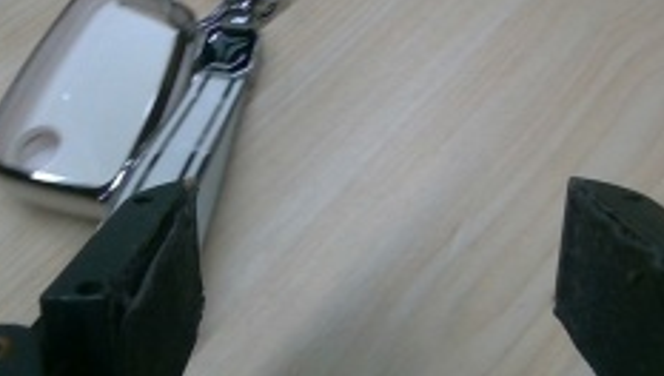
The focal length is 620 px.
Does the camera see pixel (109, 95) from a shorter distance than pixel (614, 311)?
no
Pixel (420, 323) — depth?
approximately 14.0 cm
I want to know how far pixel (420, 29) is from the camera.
approximately 18.1 cm
